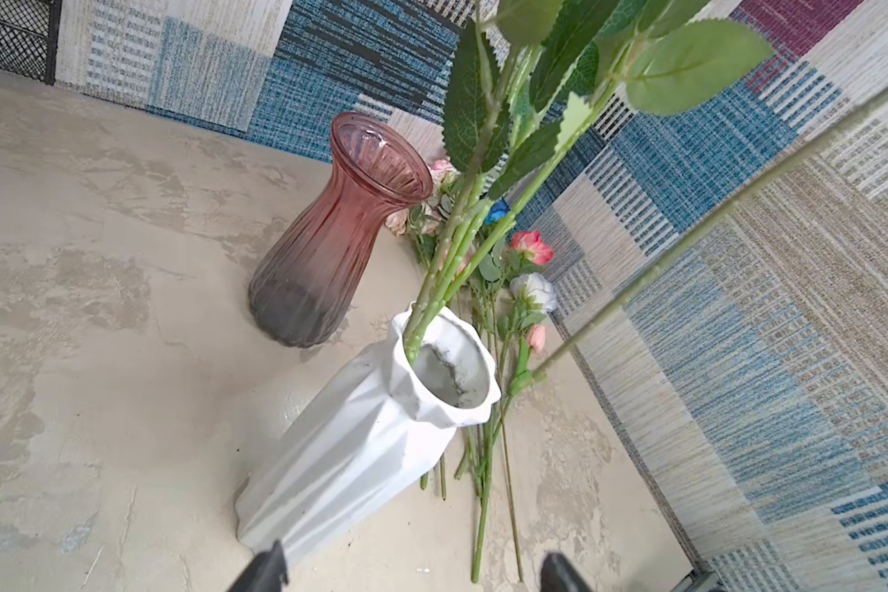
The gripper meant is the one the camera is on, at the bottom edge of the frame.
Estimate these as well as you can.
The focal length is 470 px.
[request] Relative to the TCP, is the white vase off to the right?
[reply] No.
[request] Camera distance of the white vase?
[reply] About 24.9 centimetres.
